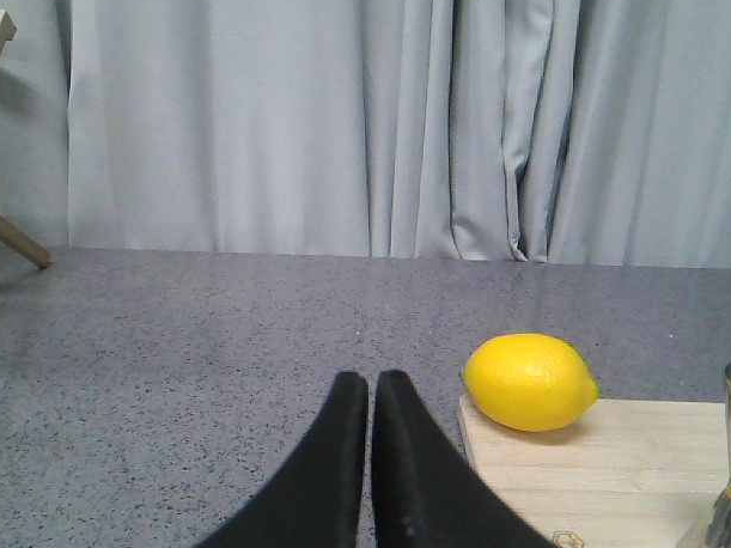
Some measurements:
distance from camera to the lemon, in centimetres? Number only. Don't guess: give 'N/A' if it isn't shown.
39.4
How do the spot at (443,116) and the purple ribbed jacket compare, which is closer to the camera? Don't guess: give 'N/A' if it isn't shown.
N/A
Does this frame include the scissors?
No
